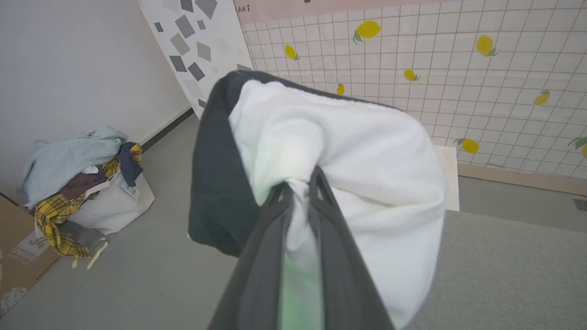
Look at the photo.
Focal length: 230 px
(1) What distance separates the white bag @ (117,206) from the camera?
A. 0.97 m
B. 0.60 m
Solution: A.
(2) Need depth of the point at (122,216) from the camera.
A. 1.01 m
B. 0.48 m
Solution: A.
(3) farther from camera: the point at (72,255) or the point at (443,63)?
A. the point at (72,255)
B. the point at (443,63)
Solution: A.
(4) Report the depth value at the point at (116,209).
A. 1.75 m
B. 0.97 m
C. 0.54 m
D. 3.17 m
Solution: B.
